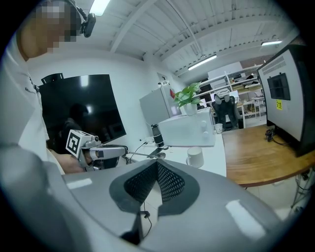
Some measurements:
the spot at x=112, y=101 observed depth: 26.4 in
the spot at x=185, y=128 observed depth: 21.8 in
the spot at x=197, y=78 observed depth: 135.2 in
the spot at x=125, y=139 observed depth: 43.0 in
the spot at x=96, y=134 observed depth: 20.5 in
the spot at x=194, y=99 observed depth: 18.3 in
